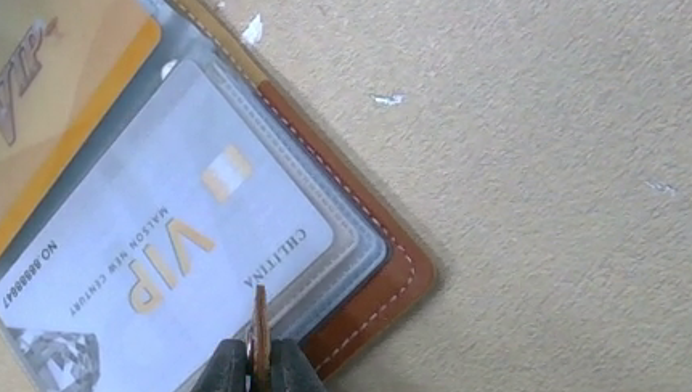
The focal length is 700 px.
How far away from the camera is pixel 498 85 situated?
0.14 metres

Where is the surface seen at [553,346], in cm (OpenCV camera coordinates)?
(4.0, 3.0, 13.9)

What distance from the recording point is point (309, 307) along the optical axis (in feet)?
0.48

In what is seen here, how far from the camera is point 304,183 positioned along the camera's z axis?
15.1cm

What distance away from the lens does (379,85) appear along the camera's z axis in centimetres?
15.3

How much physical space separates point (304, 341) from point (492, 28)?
74mm

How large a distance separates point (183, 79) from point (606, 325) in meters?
0.10

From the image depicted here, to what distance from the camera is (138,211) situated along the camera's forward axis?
16.0 centimetres

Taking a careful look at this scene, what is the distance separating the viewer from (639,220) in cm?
13.5

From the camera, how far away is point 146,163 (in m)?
0.16

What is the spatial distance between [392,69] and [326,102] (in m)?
0.02

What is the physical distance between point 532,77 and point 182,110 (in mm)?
74

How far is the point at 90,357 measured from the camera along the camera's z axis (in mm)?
164

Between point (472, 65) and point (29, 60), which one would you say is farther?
point (29, 60)

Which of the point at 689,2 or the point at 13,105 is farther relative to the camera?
the point at 13,105

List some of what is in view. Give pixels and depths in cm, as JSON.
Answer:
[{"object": "gold card", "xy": [13, 77], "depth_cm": 17.5}, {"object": "white VIP card", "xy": [166, 262], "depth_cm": 15.7}]

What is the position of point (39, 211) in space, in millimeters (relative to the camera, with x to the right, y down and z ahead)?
(-78, 3, 170)

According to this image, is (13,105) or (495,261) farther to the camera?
(13,105)
